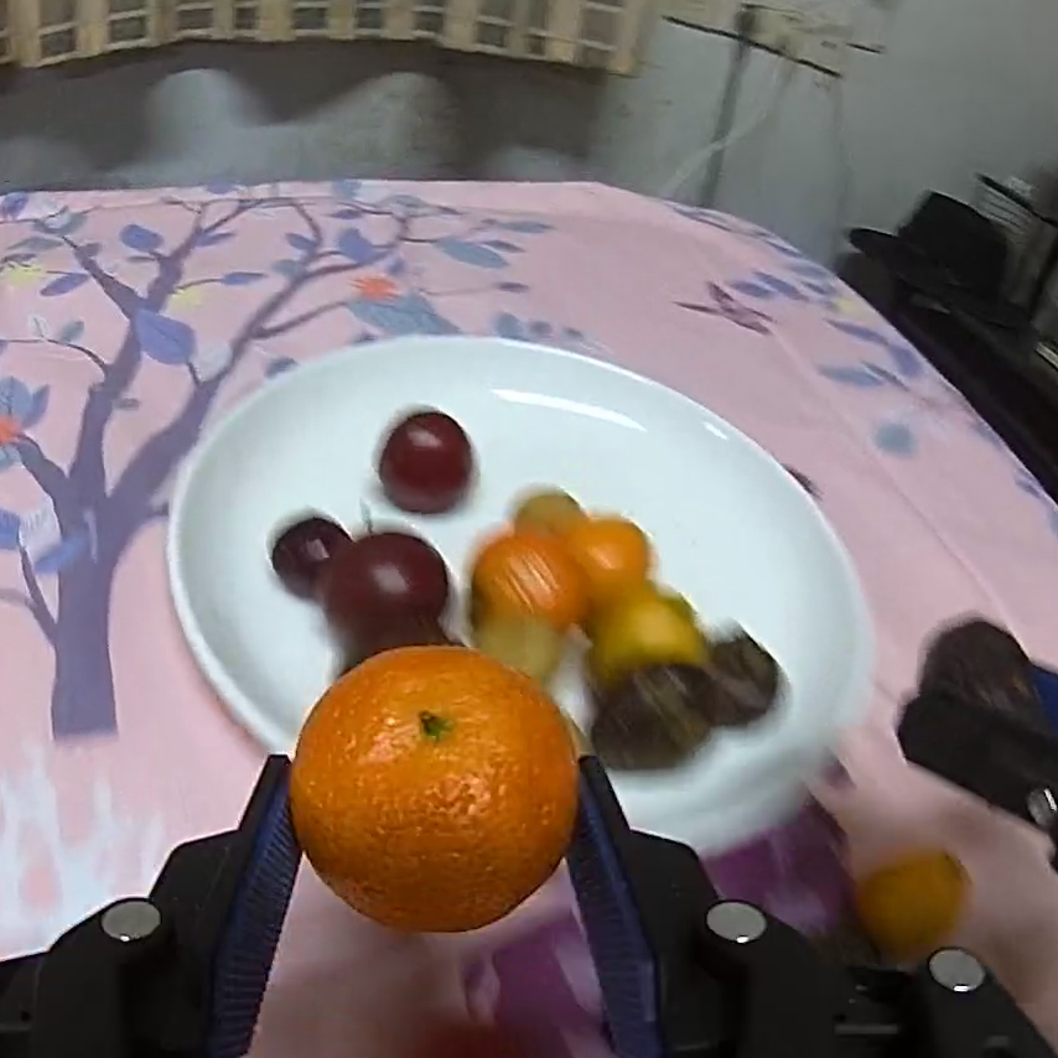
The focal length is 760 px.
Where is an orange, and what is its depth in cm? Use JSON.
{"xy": [437, 772], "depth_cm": 9.8}
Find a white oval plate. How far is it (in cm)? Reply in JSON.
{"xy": [734, 527], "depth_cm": 31.3}
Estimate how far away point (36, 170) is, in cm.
78.5
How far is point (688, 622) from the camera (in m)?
0.22
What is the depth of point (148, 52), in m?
0.72
